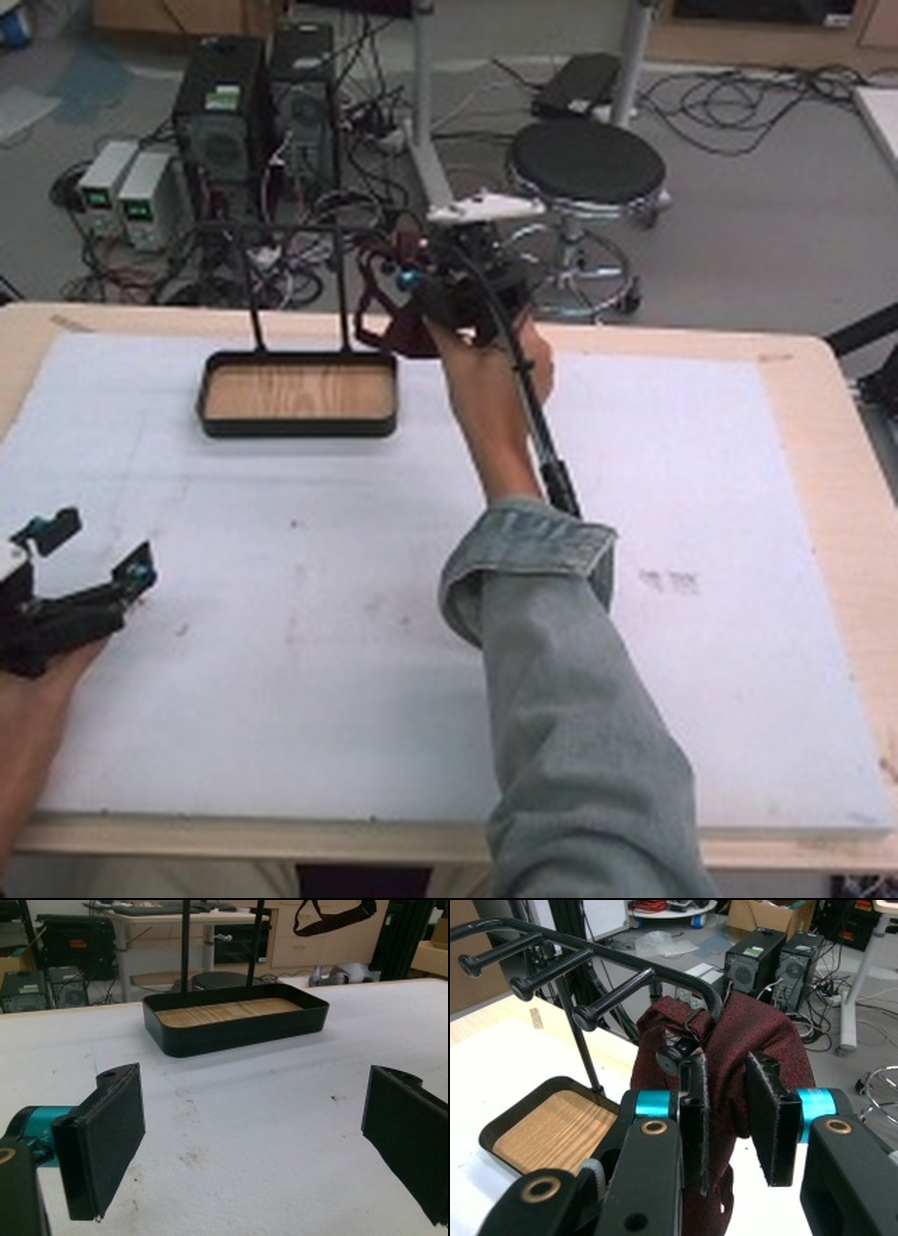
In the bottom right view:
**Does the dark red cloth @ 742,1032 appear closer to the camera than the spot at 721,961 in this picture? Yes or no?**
Yes

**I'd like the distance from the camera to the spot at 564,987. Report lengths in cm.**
Roughly 22.9cm from the viewpoint.

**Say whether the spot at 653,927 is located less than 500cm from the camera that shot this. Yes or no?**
Yes

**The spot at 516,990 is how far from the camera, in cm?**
Maybe 15.4cm.

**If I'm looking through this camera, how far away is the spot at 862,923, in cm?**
I'd say 218.2cm.

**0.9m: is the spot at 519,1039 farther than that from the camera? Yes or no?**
No

